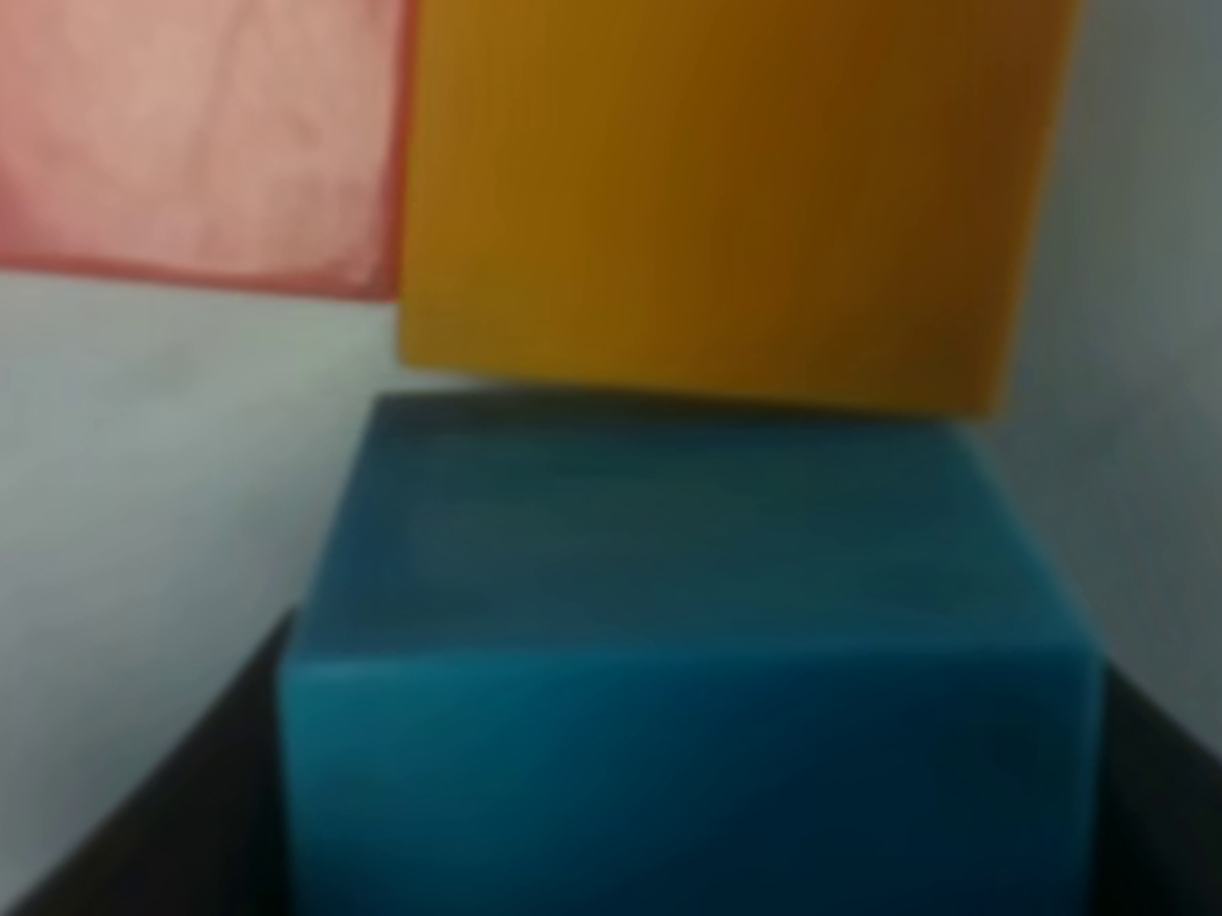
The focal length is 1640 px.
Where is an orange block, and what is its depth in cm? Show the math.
Pixel: (744, 15)
Edges: (421, 50), (1050, 112)
Size in the image = √((1050 - 421)² + (112 - 50)²) = 632 px
Physical size ≈ 4.1 cm
Depth = focal length × physical size / size in the image = 1640 × 4.1 / 632 = 10.6 cm
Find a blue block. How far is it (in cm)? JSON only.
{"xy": [630, 657], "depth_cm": 9.1}
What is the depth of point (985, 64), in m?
0.107
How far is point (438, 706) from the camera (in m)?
0.092
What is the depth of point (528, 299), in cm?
10.8
